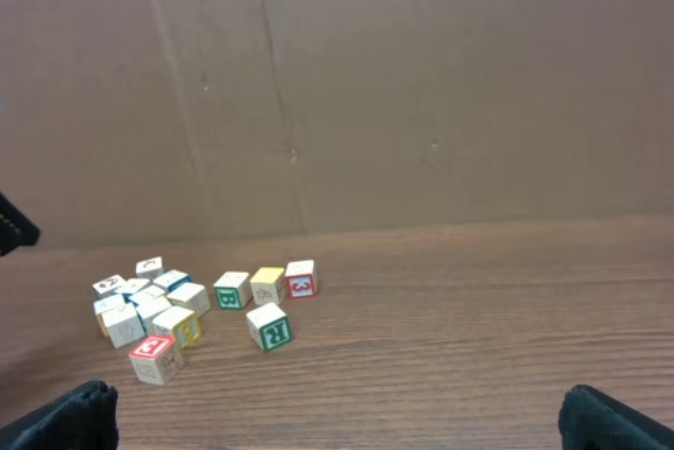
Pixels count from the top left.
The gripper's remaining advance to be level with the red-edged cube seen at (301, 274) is 35.2 cm.
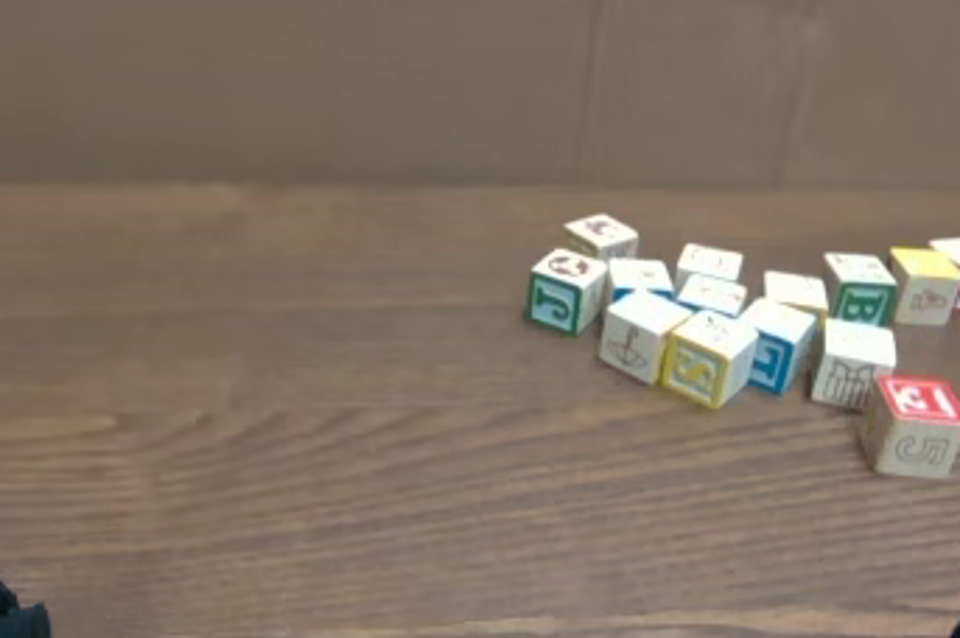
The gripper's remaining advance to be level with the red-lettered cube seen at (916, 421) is 23.6 cm.
